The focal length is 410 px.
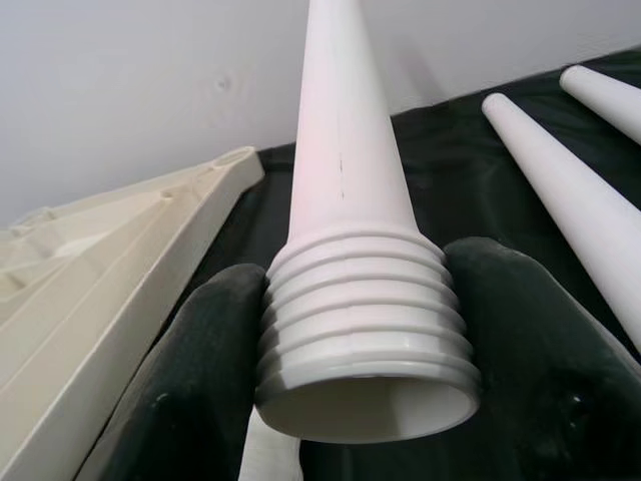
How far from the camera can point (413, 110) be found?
478 mm

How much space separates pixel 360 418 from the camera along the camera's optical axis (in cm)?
8.4

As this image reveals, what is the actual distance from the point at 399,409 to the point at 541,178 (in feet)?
0.69

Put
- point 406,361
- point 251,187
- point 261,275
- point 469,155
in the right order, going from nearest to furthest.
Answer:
point 406,361
point 261,275
point 469,155
point 251,187

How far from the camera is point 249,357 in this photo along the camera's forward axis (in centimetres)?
7.1

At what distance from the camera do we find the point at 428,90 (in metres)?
0.46

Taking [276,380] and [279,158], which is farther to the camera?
[279,158]

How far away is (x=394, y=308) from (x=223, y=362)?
2.9cm

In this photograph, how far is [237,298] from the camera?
7.6cm

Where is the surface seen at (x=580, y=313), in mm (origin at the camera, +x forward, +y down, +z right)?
(62, 12, 40)

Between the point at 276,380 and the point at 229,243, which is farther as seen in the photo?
the point at 229,243

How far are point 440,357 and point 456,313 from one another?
0.01m

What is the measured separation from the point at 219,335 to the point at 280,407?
0.073 ft

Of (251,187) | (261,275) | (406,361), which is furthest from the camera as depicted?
(251,187)

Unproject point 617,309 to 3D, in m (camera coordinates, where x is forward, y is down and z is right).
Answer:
(0.163, 0.030, 0.120)

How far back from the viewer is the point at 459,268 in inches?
3.17

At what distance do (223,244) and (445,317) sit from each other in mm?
321

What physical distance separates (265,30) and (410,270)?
450 mm

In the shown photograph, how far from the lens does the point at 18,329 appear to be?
0.986 ft

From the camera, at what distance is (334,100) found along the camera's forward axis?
12.7 cm

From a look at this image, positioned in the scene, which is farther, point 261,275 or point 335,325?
point 261,275

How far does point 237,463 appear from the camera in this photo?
0.06m

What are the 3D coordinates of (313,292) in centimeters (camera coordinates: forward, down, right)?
(7.3, 1.0, -0.1)
